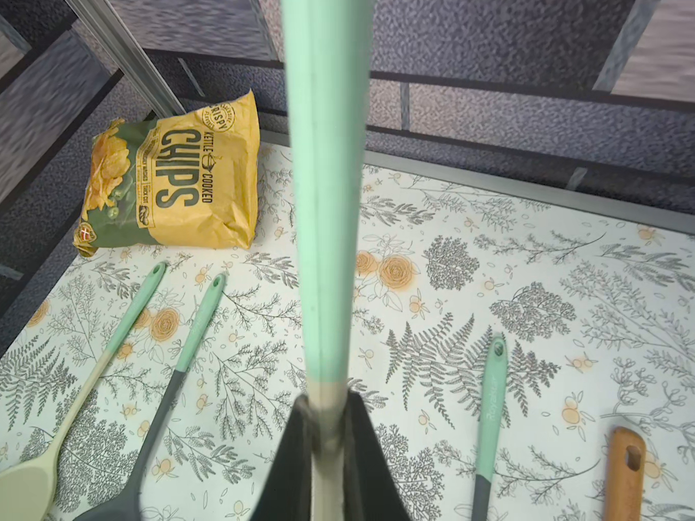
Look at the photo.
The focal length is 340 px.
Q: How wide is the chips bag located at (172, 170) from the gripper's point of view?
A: 21.0 cm
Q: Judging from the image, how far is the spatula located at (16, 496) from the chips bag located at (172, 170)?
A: 35.4 cm
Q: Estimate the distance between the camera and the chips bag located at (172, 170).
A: 43.1 cm
